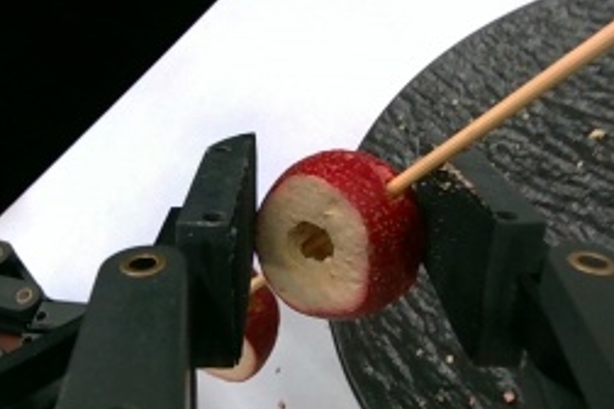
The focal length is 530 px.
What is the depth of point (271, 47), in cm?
38.4
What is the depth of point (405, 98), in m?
0.24
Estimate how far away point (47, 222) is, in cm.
40.4
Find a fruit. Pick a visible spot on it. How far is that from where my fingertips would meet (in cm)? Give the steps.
Where the fingertips would meet: at (340, 181), depth ≈ 11.2 cm
Fruit: at (337, 230), depth ≈ 8.9 cm
Ahead = object depth - fingertip depth = 8.9 - 11.2 = -2.3 cm
Right of the fingertips ≈ -0.2 cm
Down from the fingertips ≈ 0.7 cm
Straight-line distance = sqrt(ahead^2 + right^2 + down^2) = sqrt((-2.3)^2 + (-0.2)^2 + 0.7^2) = 2.4 cm
